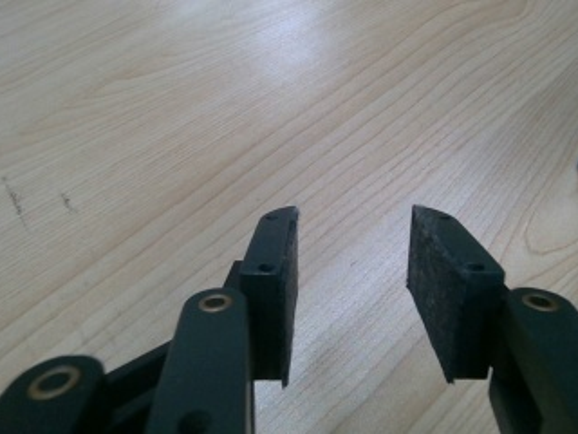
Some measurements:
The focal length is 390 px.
Comparing the point at <542, 339> and the point at <288, 404>, the more distant object is the point at <288, 404>.
Comparing the point at <73, 188> and the point at <139, 29>, the more distant object is the point at <139, 29>.
From the viewpoint of this photo, the point at <177, 138> is 0.216 meters away.
The point at <177, 138> and the point at <542, 339> are 0.197 meters apart.
A straight line from the point at <139, 29> to the point at <407, 24> would be 0.178 meters long.
From the viewpoint of this photo, the point at <407, 24> is 0.248 meters away.
